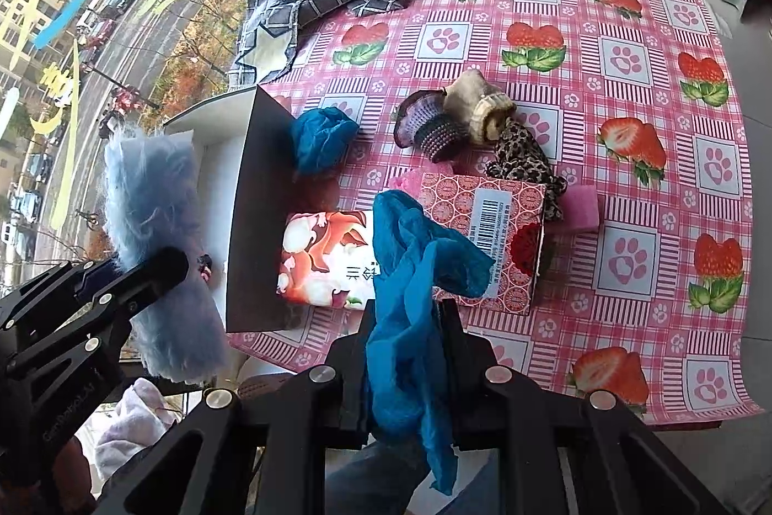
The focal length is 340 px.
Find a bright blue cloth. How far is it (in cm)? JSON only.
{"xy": [323, 134], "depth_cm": 35.8}
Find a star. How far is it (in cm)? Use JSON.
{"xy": [265, 57], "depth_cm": 47.4}
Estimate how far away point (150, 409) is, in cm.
43.5
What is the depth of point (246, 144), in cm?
32.9
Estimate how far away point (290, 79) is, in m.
0.462
